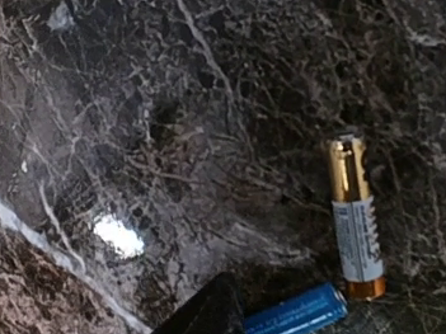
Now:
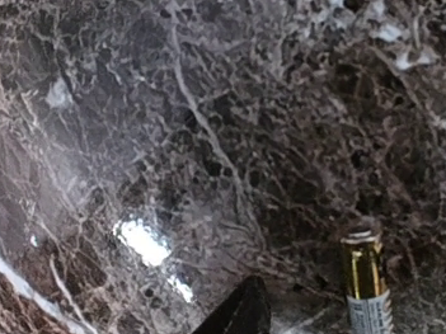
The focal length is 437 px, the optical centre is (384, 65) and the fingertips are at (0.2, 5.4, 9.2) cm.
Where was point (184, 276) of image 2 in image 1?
[174, 191]
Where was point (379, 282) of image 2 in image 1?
[363, 185]
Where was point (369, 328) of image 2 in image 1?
[354, 234]
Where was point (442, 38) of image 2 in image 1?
out of view
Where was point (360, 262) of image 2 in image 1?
[345, 162]
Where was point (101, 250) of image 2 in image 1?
[92, 170]
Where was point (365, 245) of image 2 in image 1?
[349, 143]
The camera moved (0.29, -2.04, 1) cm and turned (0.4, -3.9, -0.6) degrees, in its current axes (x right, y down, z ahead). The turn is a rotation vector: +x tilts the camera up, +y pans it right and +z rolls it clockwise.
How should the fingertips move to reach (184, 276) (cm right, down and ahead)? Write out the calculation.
Same point in image 1: (174, 191)
Lens distortion: too large to triangulate
Estimated depth ≈ 9.2 cm
Right of the camera ≈ -5.0 cm
Down from the camera ≈ 5.3 cm
From the fingertips = (right, down, depth) - fingertips = (-5.0, 5.3, 9.2) - (0.2, 5.4, 9.2) = (-5.2, -0.1, 0.0) cm
Between the fingers? no
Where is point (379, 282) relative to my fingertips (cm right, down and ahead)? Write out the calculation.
Same point in image 1: (363, 185)
Lens distortion: too large to triangulate
Estimated depth ≈ 9.1 cm
Right of the camera ≈ -0.1 cm
Down from the camera ≈ 4.9 cm
From the fingertips = (right, down, depth) - fingertips = (-0.1, 4.9, 9.1) - (0.2, 5.4, 9.2) = (-0.3, -0.5, -0.1) cm
Between the fingers? yes
